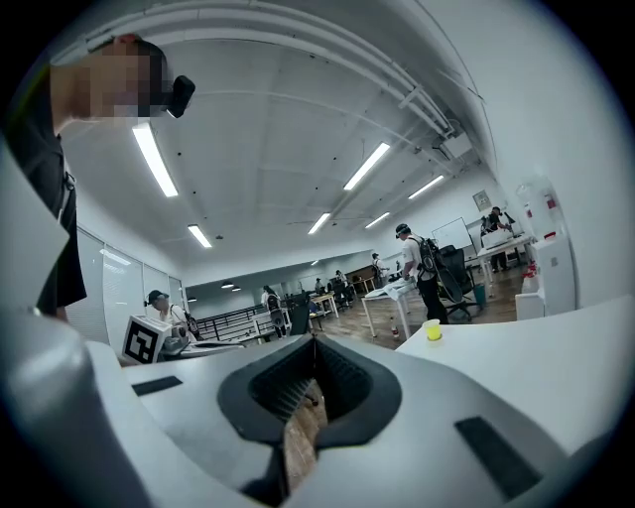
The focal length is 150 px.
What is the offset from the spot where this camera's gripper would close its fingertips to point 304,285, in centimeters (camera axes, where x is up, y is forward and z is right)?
(-95.8, 534.9, -51.3)

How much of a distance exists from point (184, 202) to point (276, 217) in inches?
102.10

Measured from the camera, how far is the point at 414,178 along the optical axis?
390.1 centimetres

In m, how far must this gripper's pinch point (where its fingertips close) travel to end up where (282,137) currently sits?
3.005

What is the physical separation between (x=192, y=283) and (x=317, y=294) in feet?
13.313

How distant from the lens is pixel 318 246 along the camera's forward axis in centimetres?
547.3

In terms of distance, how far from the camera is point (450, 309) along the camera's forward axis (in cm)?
194.0

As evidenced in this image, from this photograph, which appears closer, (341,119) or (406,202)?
(341,119)

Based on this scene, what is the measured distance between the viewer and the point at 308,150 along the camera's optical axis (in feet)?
8.391

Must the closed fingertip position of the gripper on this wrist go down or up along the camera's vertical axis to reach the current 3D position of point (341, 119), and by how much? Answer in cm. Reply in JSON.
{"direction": "up", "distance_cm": 241.2}

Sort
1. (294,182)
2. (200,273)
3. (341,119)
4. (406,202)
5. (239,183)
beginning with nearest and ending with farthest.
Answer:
1. (341,119)
2. (239,183)
3. (294,182)
4. (200,273)
5. (406,202)

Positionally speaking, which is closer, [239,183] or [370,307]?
[239,183]

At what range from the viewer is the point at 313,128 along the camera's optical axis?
82.98 inches

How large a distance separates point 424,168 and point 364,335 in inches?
187.24

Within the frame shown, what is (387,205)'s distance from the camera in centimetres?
498.4

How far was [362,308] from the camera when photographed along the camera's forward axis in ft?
14.980

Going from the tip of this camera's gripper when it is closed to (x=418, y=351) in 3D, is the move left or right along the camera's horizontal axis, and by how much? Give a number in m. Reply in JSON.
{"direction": "right", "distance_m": 0.391}

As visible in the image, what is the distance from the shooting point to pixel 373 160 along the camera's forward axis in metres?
2.147

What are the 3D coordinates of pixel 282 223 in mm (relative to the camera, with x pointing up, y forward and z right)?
(1175, 5017, -1237)

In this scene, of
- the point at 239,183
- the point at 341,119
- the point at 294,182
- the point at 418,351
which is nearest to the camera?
the point at 418,351

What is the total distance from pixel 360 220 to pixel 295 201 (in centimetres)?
335.4

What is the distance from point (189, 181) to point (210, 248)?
2413 mm

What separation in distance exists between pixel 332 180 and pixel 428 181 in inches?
125.55

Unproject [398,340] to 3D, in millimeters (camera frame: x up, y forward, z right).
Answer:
(-1214, 1883, 1171)

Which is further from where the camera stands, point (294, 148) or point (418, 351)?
point (294, 148)

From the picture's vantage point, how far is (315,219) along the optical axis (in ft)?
17.616

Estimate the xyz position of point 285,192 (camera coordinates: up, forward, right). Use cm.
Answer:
(167.3, 364.4, -84.9)
